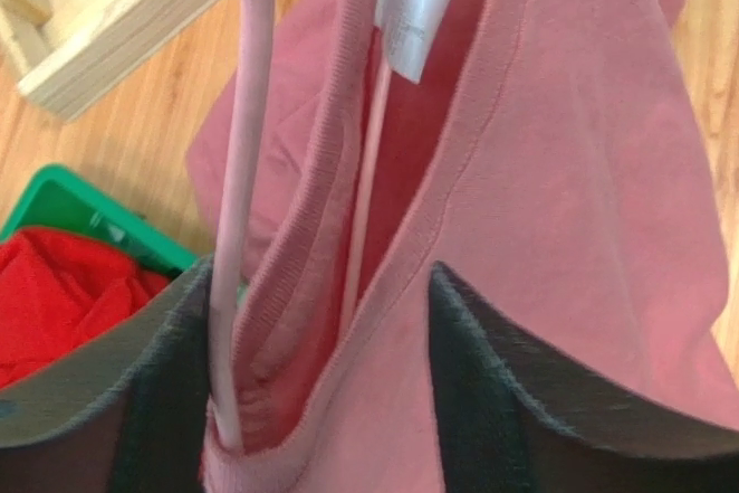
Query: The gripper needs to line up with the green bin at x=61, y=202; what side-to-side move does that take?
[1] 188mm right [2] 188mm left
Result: 2
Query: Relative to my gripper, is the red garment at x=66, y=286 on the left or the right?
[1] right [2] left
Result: 2
